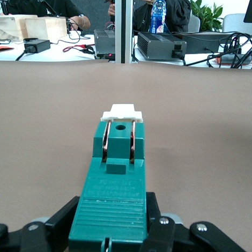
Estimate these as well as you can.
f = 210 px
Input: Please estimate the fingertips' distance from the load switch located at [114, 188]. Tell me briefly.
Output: Straight-line range from the fingertips to the load switch located at [114, 188]: 1.4 in.
